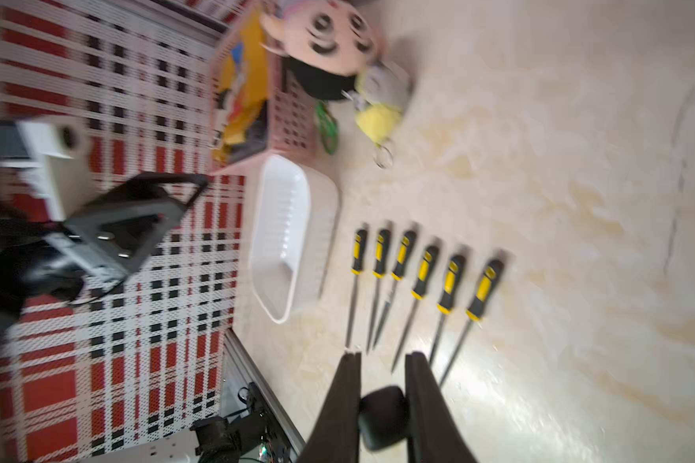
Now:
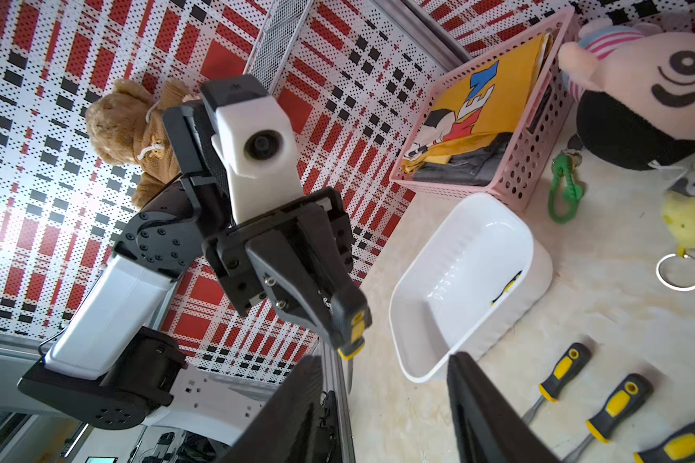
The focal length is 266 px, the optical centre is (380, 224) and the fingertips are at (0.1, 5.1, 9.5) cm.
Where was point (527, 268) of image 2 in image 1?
[310, 197]
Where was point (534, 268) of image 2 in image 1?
[317, 193]
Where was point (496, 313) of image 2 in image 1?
[309, 236]
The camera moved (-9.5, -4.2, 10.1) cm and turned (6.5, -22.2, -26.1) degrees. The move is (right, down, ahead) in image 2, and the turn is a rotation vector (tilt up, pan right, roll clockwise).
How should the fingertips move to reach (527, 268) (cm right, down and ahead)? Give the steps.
In image 1: (310, 197)
Lens distortion: small
Without the rotation = (310, 197) rotated by (-6.5, 22.2, 26.1) degrees = (423, 223)
Shift in x = 423 - 527 = -104 px
Pixels from centre = 423 - 380 = 43 px
Depth = (focal length × move right - pixels from centre × move ahead) / shift = (266 × (-9.5) - 43 × 10.1) / (-104) = (-2527 - 434.3) / (-104) = -2961.3 / (-104) = 28.5 cm
Right of the camera ≈ 15.8 cm
Down from the camera ≈ 4.4 cm
From the fingertips = (right, down, depth) - fingertips = (15.8, 4.4, 28.5) - (0.1, 5.1, 9.5) = (15.7, -0.7, 19.0) cm
Would the fingertips close on that exact spot? no
